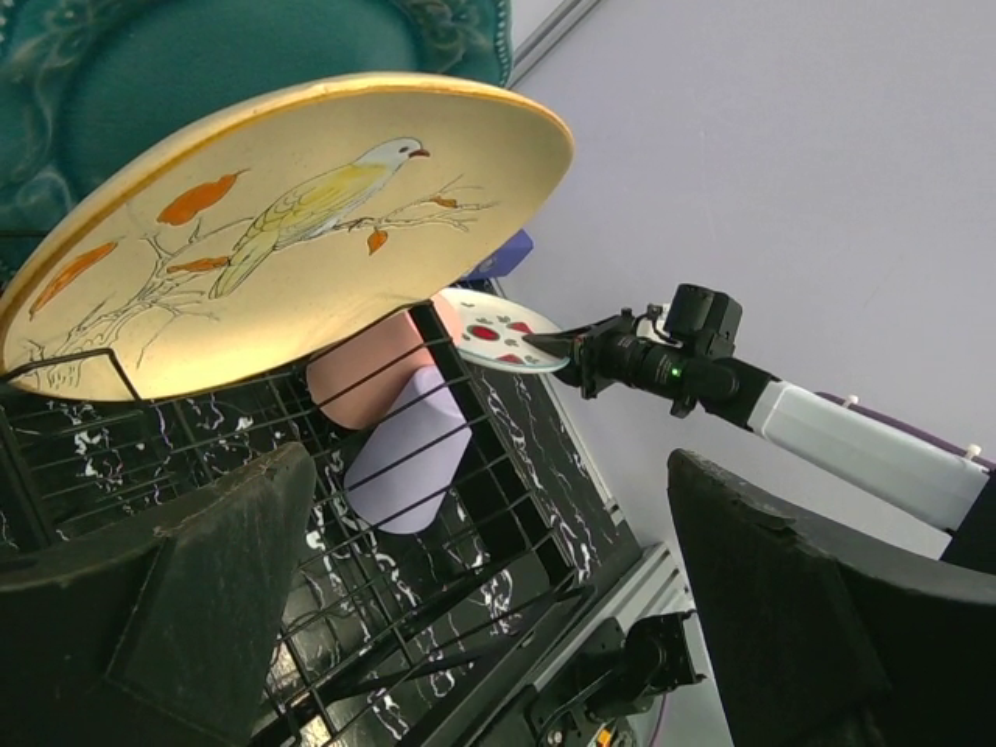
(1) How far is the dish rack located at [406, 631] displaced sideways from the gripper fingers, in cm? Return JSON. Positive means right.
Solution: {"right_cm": -7.8}
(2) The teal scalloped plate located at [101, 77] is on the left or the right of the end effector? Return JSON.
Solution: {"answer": "left"}
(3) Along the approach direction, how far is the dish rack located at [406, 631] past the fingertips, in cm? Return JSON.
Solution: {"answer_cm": 8.8}
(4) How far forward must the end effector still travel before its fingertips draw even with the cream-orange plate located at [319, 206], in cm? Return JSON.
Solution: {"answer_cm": 9.8}
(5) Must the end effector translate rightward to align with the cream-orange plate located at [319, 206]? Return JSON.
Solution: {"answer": false}
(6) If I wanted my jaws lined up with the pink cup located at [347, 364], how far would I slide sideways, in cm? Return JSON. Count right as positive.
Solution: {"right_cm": -12.6}
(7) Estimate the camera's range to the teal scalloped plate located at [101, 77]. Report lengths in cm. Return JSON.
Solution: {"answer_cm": 17.3}
